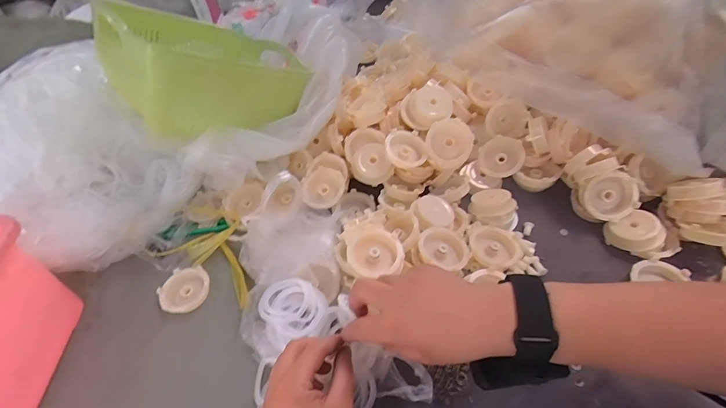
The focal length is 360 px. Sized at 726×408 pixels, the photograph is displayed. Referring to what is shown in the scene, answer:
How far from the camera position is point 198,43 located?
1.908 ft

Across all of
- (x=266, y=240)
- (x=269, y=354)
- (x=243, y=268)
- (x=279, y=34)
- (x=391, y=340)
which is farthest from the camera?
(x=279, y=34)

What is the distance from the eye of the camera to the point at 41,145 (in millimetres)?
445

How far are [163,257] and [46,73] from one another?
11.41 inches

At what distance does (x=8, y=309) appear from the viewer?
0.357 m

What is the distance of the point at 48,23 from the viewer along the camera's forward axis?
657 millimetres

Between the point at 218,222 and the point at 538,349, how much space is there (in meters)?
0.425

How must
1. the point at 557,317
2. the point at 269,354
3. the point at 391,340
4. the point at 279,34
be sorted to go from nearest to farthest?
1. the point at 557,317
2. the point at 391,340
3. the point at 269,354
4. the point at 279,34

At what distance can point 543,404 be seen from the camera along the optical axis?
325 mm

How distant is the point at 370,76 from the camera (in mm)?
705

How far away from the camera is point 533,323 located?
24.7 centimetres

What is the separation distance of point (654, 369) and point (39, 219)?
622mm

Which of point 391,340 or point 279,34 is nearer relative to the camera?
point 391,340

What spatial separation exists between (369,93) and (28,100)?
1.430 ft

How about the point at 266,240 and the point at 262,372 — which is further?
the point at 266,240

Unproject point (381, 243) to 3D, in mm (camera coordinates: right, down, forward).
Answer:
(20, 43, 386)

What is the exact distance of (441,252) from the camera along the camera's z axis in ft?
1.318

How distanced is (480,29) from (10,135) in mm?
623

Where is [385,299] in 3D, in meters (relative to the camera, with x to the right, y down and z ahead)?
(0.018, 0.076, 0.283)

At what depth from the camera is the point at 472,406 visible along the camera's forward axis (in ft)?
1.077

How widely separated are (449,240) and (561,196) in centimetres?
18.4

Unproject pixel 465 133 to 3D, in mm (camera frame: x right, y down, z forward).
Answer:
(130, -90, 454)

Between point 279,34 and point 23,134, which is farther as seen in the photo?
point 279,34
